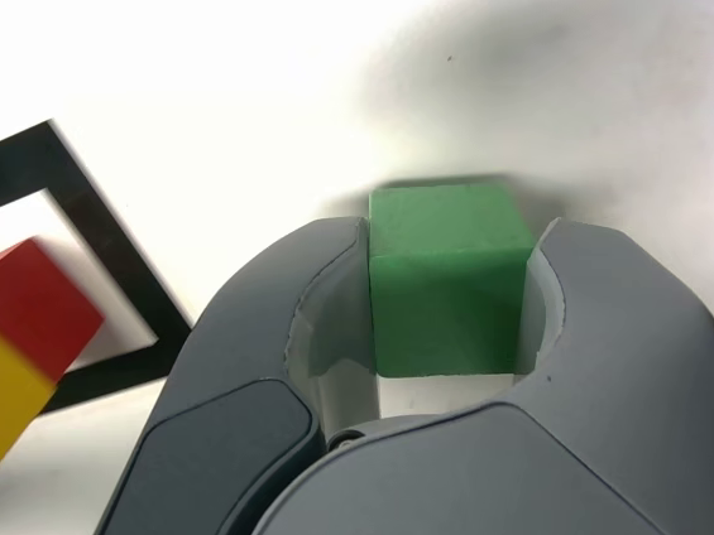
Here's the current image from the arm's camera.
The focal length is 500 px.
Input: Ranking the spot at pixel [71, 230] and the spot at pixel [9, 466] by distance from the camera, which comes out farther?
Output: spot at pixel [9, 466]
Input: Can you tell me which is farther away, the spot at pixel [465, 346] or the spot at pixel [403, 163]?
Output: spot at pixel [403, 163]
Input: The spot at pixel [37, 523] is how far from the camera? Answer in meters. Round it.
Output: 0.26
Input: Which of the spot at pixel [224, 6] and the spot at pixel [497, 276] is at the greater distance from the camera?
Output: spot at pixel [224, 6]
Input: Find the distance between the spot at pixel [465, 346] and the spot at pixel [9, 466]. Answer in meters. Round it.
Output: 0.24
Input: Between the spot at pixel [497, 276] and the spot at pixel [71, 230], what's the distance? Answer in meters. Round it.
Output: 0.15
